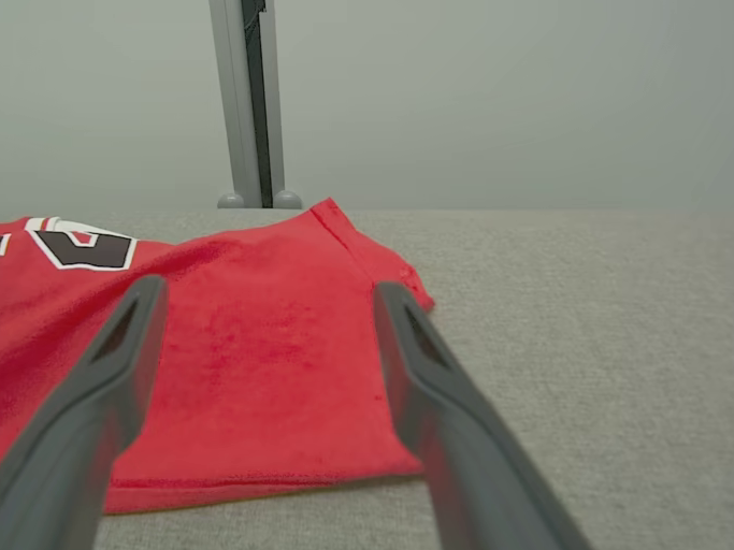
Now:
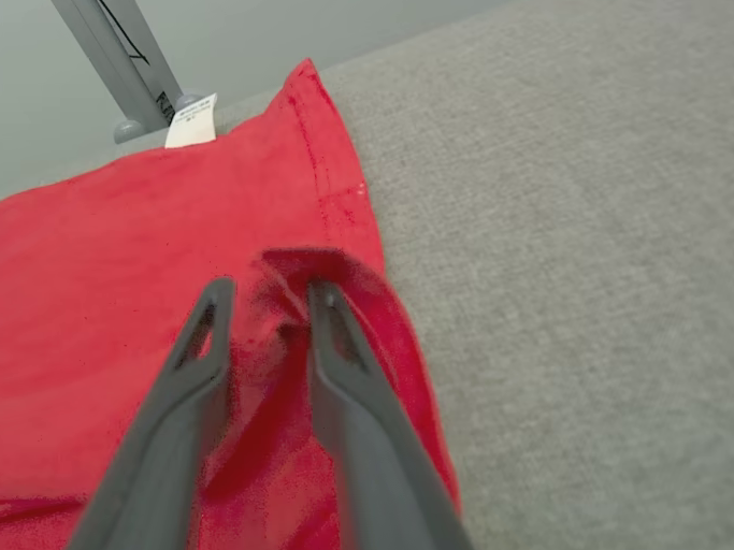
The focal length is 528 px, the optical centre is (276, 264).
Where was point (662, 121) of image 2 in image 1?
[638, 305]
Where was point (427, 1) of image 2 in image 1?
[496, 188]
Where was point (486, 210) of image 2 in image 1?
[522, 318]
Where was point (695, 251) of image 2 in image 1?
[636, 371]
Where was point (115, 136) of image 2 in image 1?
[219, 202]
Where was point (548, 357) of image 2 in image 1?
[542, 396]
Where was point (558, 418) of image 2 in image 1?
[540, 423]
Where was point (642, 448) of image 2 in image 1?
[582, 446]
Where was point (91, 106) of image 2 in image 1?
[212, 174]
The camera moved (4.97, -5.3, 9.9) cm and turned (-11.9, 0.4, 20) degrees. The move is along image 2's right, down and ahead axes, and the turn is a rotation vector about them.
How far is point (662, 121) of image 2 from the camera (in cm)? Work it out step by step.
Same point in image 1: (638, 305)
Lens distortion: too large to triangulate
Depth by eye ≈ 16.4 cm
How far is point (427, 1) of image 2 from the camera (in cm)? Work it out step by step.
Same point in image 1: (496, 188)
Lens distortion: small
Without the rotation = (496, 188) rotated by (11.9, -0.4, -20) degrees = (445, -3)
Shift in x = 445 − 427 = 18 px
Pixels from centre = 445 − 276 = 169 px
Depth = (focal length × move right − pixels from centre × move ahead) / shift = (528 × 4.97 − 169 × 9.9) / 18 = (2624.16 − 1673.1) / 18 = 951.06 / 18 = 52.8 cm
